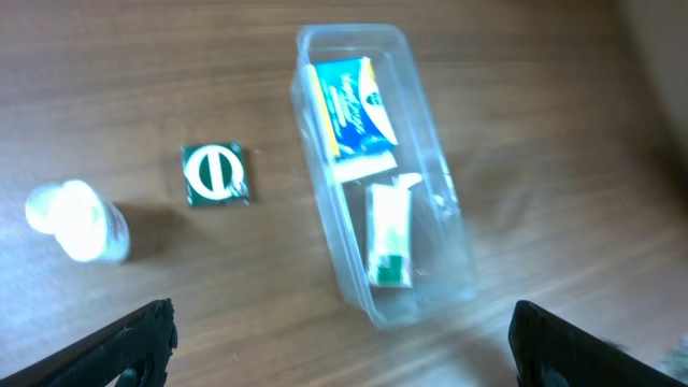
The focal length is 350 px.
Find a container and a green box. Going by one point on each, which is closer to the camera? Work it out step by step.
Container: pixel (398, 306), depth ~ 43.3 cm
Green box: pixel (213, 168), depth ~ 37.1 cm
Comparison: 37.1 < 43.3
Answer: green box
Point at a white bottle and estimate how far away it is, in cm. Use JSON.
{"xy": [70, 214], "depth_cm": 24.3}
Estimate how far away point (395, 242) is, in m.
0.414
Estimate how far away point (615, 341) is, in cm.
53.2
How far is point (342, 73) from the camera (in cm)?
38.7
